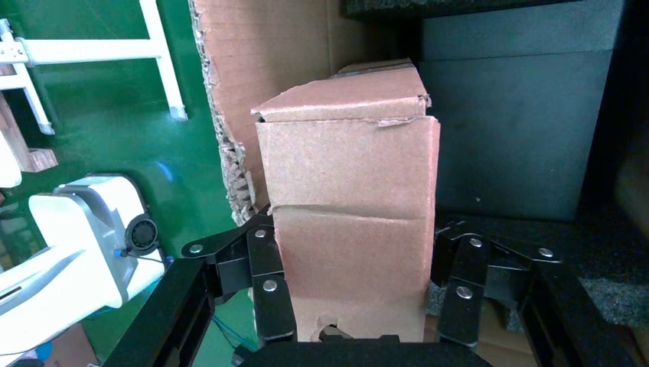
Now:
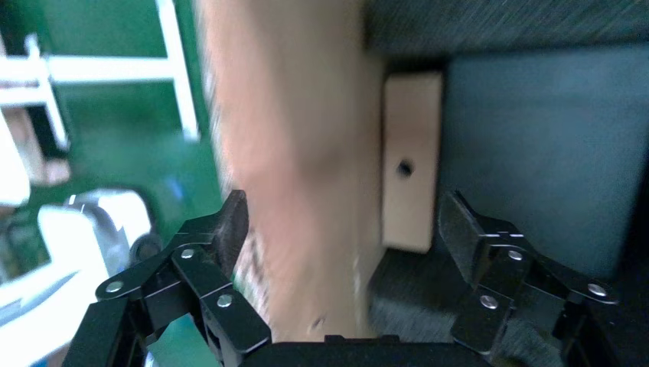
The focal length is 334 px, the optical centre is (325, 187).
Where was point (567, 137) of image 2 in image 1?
[530, 90]
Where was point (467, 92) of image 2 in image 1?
[439, 51]
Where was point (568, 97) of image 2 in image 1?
[530, 51]
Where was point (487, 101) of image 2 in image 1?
[457, 59]
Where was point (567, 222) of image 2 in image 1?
[533, 170]
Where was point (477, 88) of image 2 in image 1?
[448, 47]
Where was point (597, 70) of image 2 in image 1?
[555, 25]
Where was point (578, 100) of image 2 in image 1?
[539, 54]
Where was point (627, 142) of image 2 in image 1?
[582, 92]
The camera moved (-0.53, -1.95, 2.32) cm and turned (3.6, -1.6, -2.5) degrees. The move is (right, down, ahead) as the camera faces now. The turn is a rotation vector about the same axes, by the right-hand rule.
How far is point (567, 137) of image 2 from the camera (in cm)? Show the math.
Match in image 1: (530, 90)
Lens distortion: small
With the camera's turn undone = (530, 90) rotated by (-3.6, 1.6, 2.5) degrees = (543, 120)
Shift in x = 543 - 567 = -24 px
Pixels from centre = 543 - 325 = 218 px
Depth = (focal length · move right - pixels from centre · move ahead) / shift = (334 · (-0.53) - 218 · 2.32) / (-24) = (-177.02 - 505.76) / (-24) = -682.78 / (-24) = 28.4 cm
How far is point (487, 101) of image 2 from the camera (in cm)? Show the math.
Match in image 1: (457, 59)
Lens distortion: small
With the camera's turn undone = (457, 59) rotated by (-3.6, 1.6, 2.5) degrees = (470, 87)
Shift in x = 470 - 487 = -17 px
Pixels from centre = 470 - 325 = 145 px
Depth = (focal length · move right - pixels from centre · move ahead) / shift = (334 · (-0.53) - 145 · 2.32) / (-17) = (-177.02 - 336.4) / (-17) = -513.42 / (-17) = 30.2 cm
